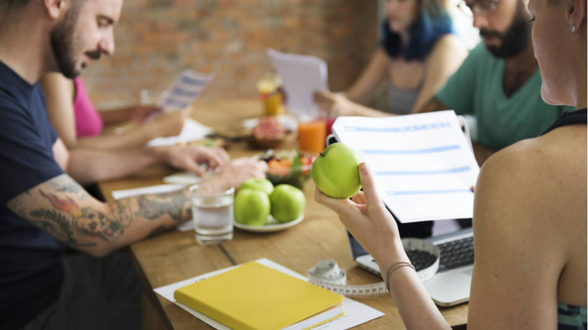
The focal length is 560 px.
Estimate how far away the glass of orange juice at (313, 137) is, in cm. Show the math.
Edge pixels: (314, 120), (314, 155)
Physical span ~ 13.2 cm
Span in the image = 155 - 120 = 35 px
Depth = focal length * physical span / span in the image = 560 * 13.2 / 35 = 211.2 cm
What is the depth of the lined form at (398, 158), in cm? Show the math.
Edge pixels: (330, 135), (468, 135)
Physical span ~ 27.1 cm
Span in the image = 468 - 330 = 138 px
Depth = focal length * physical span / span in the image = 560 * 27.1 / 138 = 110.0 cm
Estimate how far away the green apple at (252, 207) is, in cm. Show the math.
Edge pixels: (251, 189), (251, 226)
Physical span ~ 8.6 cm
Span in the image = 226 - 189 = 37 px
Depth = focal length * physical span / span in the image = 560 * 8.6 / 37 = 130.2 cm
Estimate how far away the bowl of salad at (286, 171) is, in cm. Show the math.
Edge pixels: (259, 157), (314, 157)
Physical span ~ 15.4 cm
Span in the image = 314 - 259 = 55 px
Depth = focal length * physical span / span in the image = 560 * 15.4 / 55 = 156.8 cm
